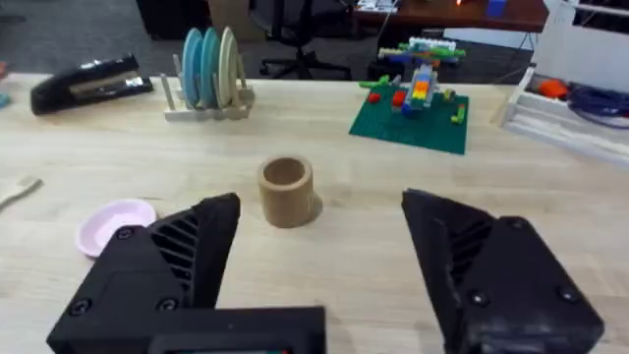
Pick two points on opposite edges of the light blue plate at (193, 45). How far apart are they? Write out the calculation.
Real size ≈ 10.4 cm
Edges: (189, 103), (193, 28)
Apparent size = √((193 - 189)² + (103 - 28)²) = 75 px
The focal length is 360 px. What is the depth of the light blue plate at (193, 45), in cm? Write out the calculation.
Distance = focal length × real size / apparent size = 360 × 10.4 / 75 = 49.9 cm
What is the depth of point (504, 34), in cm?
279.4
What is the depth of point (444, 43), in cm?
51.5
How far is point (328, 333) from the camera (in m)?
0.302
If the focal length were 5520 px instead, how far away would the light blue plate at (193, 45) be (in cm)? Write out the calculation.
Distance = focal length × real size / apparent size = 5520 × 10.4 / 75 = 765.4 cm
